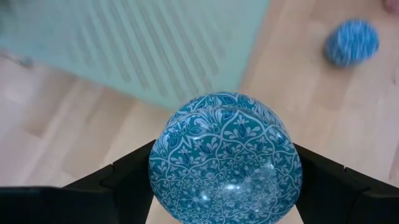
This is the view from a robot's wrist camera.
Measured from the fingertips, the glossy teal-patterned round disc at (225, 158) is 4.0 centimetres away.
